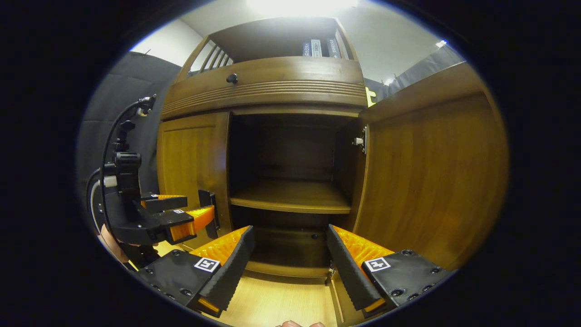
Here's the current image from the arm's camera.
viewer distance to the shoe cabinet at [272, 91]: 24.9 cm
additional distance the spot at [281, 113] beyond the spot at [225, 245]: 18.1 cm
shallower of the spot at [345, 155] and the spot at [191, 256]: the spot at [191, 256]
